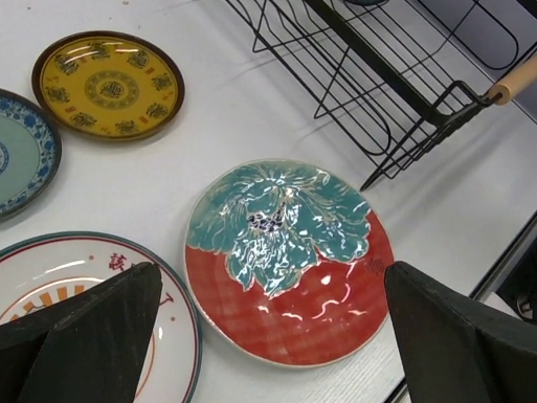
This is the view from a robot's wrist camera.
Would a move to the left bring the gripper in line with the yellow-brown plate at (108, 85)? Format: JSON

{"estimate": true}

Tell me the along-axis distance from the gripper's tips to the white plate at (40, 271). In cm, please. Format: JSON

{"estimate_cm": 10}

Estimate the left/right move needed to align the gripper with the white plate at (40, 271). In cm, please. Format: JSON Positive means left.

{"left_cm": 20}

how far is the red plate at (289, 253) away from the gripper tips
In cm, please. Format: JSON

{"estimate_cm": 26}

